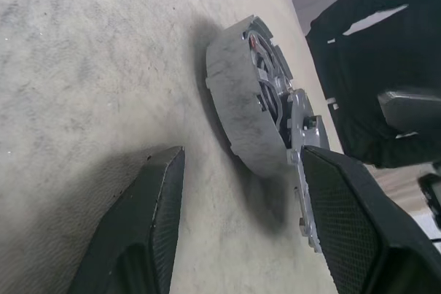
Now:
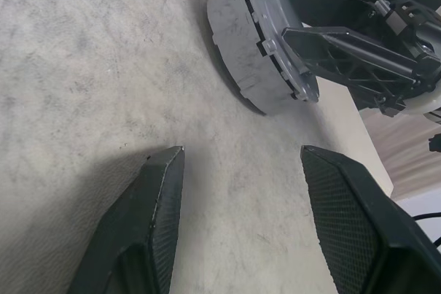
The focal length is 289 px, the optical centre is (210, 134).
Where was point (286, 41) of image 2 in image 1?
moved
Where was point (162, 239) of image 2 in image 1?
on the gripper
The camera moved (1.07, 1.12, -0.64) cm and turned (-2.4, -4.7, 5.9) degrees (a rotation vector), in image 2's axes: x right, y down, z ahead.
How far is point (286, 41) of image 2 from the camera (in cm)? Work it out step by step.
Match in image 1: it moved, so can't triangulate
Depth by eye ~ 14.7 cm
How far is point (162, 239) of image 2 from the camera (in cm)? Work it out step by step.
Match in image 1: it moves with the camera, so can't triangulate
Depth by eye ~ 7.2 cm
